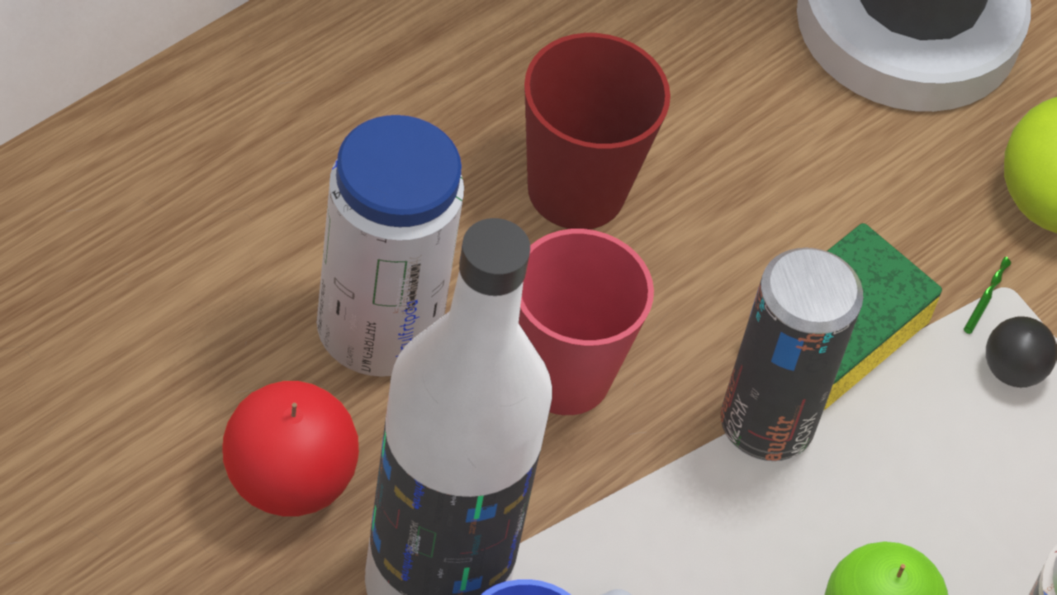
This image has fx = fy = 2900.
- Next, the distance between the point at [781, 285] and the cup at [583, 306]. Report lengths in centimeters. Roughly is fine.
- 15 cm.
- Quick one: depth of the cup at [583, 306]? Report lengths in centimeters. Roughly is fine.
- 159 cm.
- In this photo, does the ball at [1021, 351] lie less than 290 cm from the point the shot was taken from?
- Yes.
